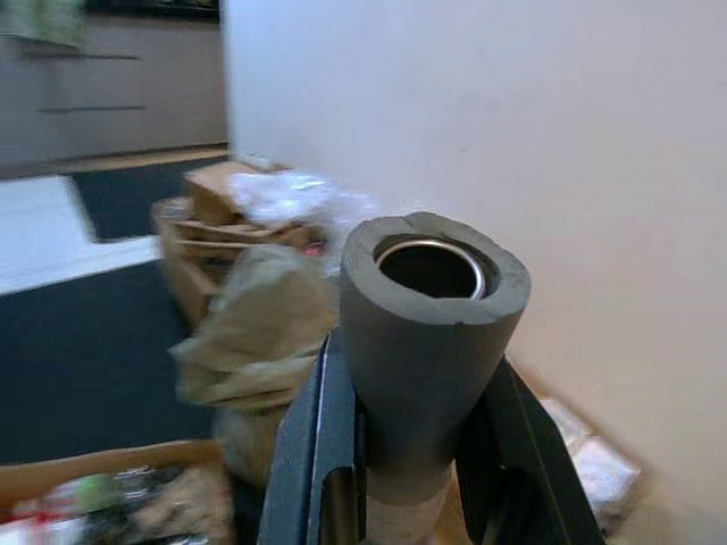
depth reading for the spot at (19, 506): 849 millimeters
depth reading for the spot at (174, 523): 865 millimeters
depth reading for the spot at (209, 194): 1204 millimeters
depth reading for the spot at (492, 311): 63 millimeters
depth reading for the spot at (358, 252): 70 millimeters
